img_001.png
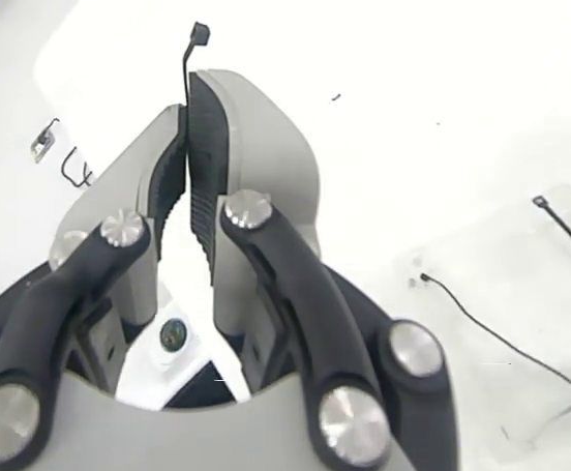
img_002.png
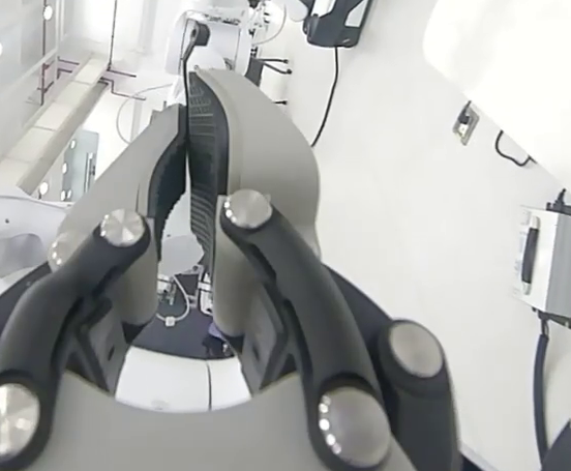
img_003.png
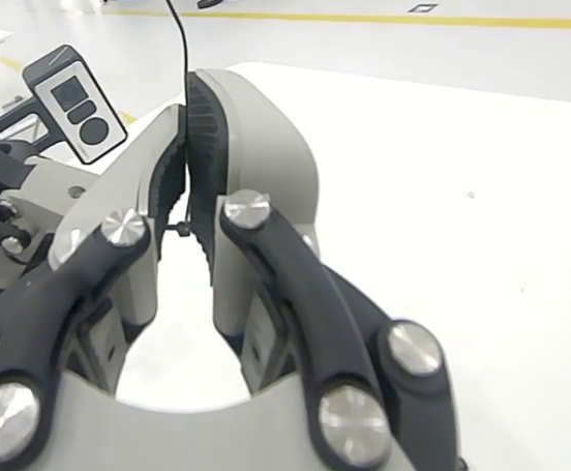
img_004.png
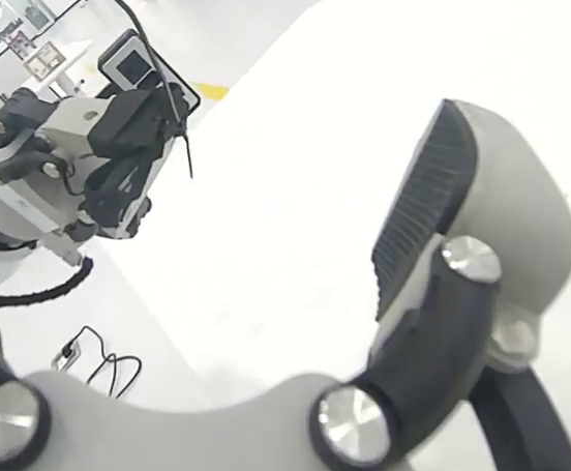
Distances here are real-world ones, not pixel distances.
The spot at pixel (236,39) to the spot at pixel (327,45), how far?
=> around 238.2 centimetres
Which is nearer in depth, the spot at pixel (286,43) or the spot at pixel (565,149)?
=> the spot at pixel (565,149)
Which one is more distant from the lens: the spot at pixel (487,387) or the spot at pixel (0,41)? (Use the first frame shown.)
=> the spot at pixel (0,41)
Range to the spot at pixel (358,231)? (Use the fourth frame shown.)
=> around 45.9 centimetres
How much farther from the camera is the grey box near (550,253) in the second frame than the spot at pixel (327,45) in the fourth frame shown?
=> 66.7 centimetres
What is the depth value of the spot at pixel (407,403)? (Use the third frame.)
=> around 7.7 centimetres
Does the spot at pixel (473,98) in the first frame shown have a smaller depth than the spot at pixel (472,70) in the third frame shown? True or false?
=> true
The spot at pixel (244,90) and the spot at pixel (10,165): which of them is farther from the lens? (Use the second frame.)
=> the spot at pixel (10,165)
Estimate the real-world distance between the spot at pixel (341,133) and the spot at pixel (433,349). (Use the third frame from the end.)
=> around 329.5 centimetres
